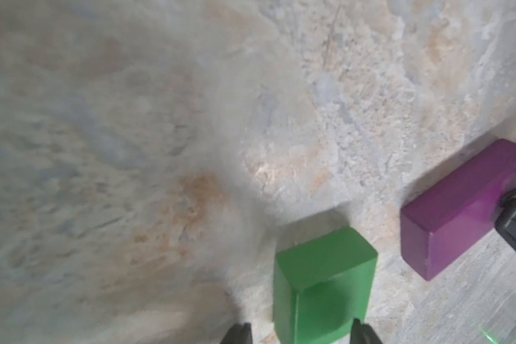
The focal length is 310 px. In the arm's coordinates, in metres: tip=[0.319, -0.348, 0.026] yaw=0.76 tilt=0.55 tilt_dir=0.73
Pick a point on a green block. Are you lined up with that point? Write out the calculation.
Green block: pixel (323, 266)
Spot straight below the gripper: (303, 334)
Offset right in the image ≈ 0.006 m
Offset up in the image ≈ 0.024 m
Image right, in the arm's axes = (cos(yaw), sin(yaw)) = (cos(0.76), sin(0.76)) = (0.725, 0.689)
Image up, in the arm's axes = (-sin(yaw), cos(yaw)) = (-0.689, 0.725)
Move = offset right * image right + offset up * image up = 0.006 * (0.725, 0.689) + 0.024 * (-0.689, 0.725) = (-0.012, 0.022) m
Target = tip + move = (0.319, -0.348) + (-0.012, 0.022) = (0.307, -0.326) m
Length of the move = sqrt((-0.012)^2 + 0.022^2) = 0.025 m
Lined up (within 0.02 m)? 0.025 >= 0.02, so no
